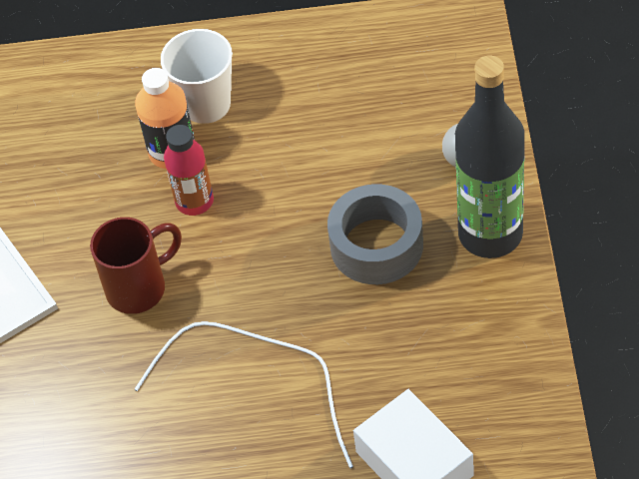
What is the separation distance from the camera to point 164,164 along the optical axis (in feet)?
7.304

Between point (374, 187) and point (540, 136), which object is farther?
point (540, 136)

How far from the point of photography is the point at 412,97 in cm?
226.7

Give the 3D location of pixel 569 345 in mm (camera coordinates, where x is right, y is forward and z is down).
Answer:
(281, 2046, 119)

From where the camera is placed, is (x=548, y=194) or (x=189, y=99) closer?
(x=189, y=99)

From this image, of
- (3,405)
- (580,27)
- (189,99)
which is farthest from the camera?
(580,27)

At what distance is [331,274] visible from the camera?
212.6cm

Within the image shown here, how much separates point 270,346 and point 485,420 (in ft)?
0.860

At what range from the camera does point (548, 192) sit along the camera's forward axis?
2.930 meters

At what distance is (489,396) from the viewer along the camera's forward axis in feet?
6.618

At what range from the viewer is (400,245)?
6.834 feet

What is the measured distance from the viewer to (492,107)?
192.7cm

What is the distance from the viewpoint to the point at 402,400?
1.965 meters

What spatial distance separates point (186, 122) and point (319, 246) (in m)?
0.222

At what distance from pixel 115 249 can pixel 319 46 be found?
407mm

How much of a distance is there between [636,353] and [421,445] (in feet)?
2.940

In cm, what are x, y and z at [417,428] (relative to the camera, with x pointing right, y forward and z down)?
(10.5, 194.4, 20.2)
